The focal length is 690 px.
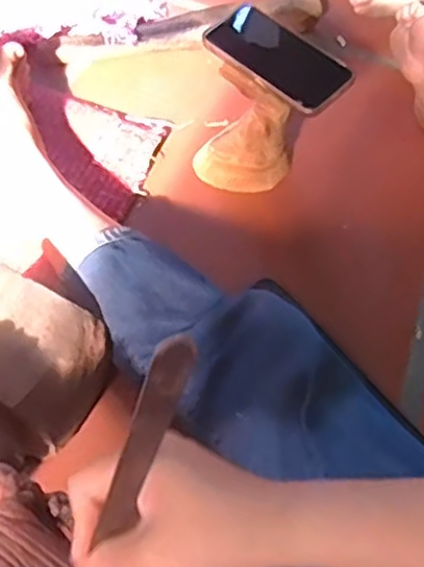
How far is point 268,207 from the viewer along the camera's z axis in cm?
80.4

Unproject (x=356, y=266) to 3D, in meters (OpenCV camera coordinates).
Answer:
(0.163, -0.021, 0.787)

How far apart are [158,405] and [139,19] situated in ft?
2.350

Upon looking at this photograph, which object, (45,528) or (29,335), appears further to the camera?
(29,335)

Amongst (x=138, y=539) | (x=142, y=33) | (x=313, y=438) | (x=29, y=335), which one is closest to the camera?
(x=138, y=539)

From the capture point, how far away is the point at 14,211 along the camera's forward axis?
0.741 meters

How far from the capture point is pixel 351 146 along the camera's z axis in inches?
32.60

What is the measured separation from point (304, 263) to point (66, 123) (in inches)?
13.10

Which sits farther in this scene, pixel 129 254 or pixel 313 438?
pixel 129 254

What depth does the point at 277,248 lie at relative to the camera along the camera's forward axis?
2.609ft

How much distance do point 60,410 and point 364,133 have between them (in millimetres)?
491

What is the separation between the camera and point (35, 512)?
446mm

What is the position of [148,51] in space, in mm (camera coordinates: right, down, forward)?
(-85, -309, 894)

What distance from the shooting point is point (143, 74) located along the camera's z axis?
0.884 metres

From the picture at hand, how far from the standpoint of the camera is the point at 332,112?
84.7 cm

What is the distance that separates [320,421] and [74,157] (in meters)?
0.454

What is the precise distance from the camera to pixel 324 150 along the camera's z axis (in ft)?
2.696

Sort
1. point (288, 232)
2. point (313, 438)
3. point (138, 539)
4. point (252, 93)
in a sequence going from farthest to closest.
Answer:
point (288, 232) → point (252, 93) → point (313, 438) → point (138, 539)

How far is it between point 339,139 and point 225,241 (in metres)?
0.191

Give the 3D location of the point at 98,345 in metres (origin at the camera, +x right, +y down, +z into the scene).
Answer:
(-0.098, 0.052, 0.612)

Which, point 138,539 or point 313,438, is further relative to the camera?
point 313,438

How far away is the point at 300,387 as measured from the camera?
1.718ft
